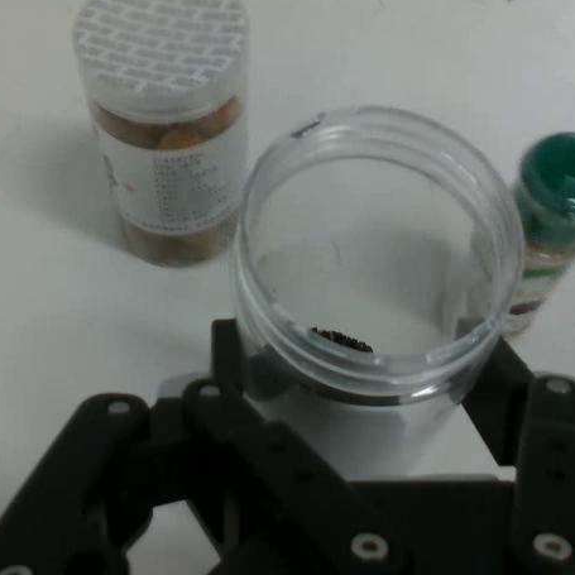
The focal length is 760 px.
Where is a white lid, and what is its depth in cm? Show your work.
Pixel: (159, 37)
Edge pixels: (75, 46), (247, 46)
Size in the image = 247 - 75 = 172 px
Physical size: about 6.1 cm
Distance from the camera = focal length * physical size / size in the image = 760 * 6.1 / 172 = 27.0 cm
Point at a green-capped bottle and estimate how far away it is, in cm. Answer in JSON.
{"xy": [573, 182], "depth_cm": 26.4}
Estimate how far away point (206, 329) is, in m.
0.351
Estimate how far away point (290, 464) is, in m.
0.114
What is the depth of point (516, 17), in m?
0.448
